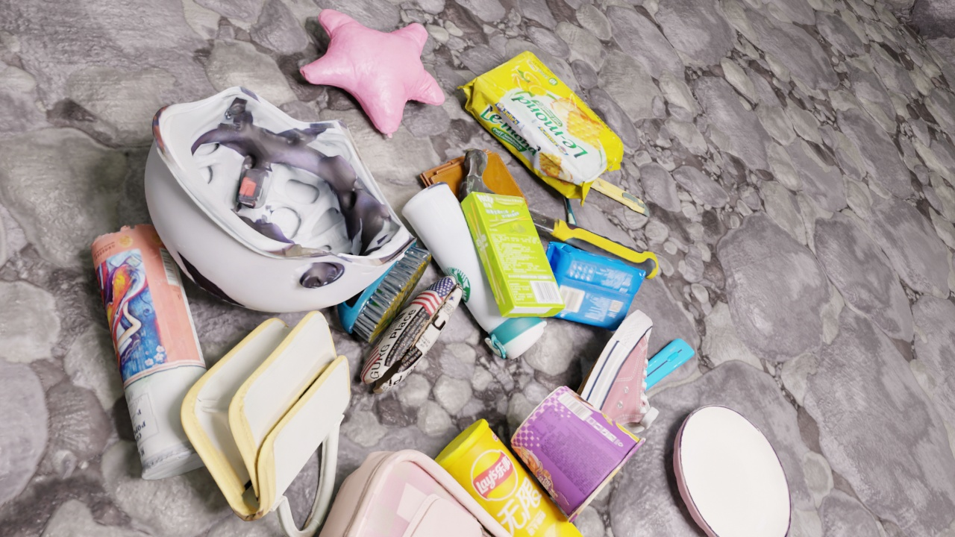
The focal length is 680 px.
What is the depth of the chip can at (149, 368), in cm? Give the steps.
Edges: (129, 226), (186, 472)
Actual size across the view ~ 22.2 cm
Size in pixels = sqrt((186 - 129)**2 + (472 - 226)**2) = 253 px
Distance = focal length * actual size / size in pixels = 680 * 22.2 / 253 = 59.7 cm
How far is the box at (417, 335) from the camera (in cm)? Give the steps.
Edges: (454, 278), (369, 384)
Actual size across the view ~ 14.8 cm
Size in pixels = sqrt((454 - 369)**2 + (384 - 278)**2) = 136 px
Distance = focal length * actual size / size in pixels = 680 * 14.8 / 136 = 74.0 cm
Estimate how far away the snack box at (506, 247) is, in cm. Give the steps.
Edges: (487, 193), (535, 316)
Actual size across the view ~ 15.6 cm
Size in pixels = sqrt((535 - 487)**2 + (316 - 193)**2) = 132 px
Distance = focal length * actual size / size in pixels = 680 * 15.6 / 132 = 80.4 cm
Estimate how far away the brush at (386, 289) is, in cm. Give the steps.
Edges: (344, 328), (431, 256)
Actual size across the view ~ 12.5 cm
Size in pixels = sqrt((431 - 344)**2 + (328 - 256)**2) = 113 px
Distance = focal length * actual size / size in pixels = 680 * 12.5 / 113 = 75.2 cm
